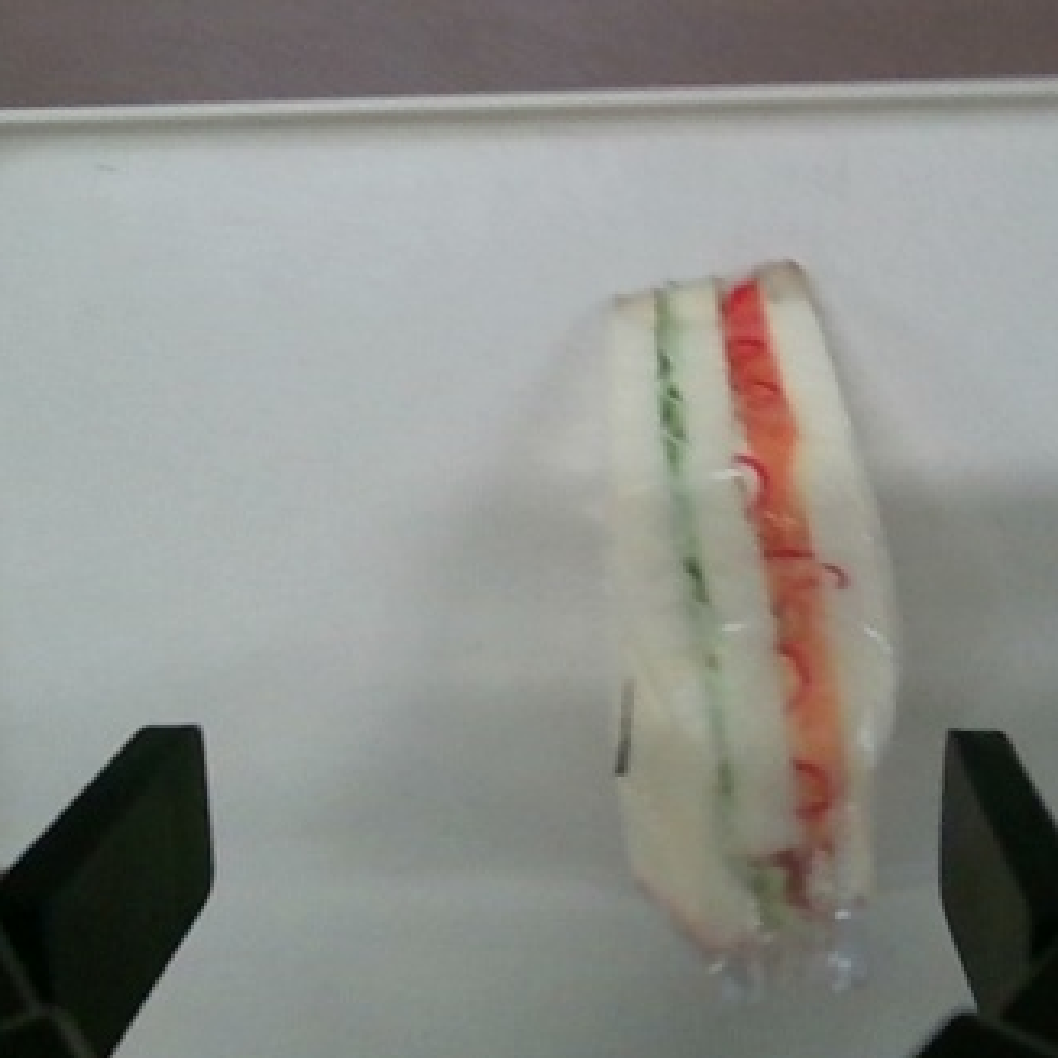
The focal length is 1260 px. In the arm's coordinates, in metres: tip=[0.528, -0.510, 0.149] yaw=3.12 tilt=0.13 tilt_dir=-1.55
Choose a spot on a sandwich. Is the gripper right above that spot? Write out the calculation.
Sandwich: at (736, 639)
Going straight down, the gripper lands at: (620, 585)
Gap right in the picture ≈ 0.023 m
Gap up in the picture ≈ -0.008 m
Picture right, in the arm's axes = (cos(yaw), sin(yaw)) = (cos(3.12), sin(3.12)) = (-1.000, 0.022)
Picture up, in the arm's axes = (-sin(yaw), cos(yaw)) = (-0.022, -1.000)
Move = gap right × picture right + gap up × picture up = 0.023 × (-1.000, 0.022) + (-0.008) × (-0.022, -1.000) = (-0.023, 0.009) m
Target = tip + move = (0.528, -0.510) + (-0.023, 0.009) = (0.505, -0.501) m
Length of the move = √((-0.023)² + 0.009²) = 0.025 m
Lined up (within 0.02 m)? 0.025 ≥ 0.02, so no
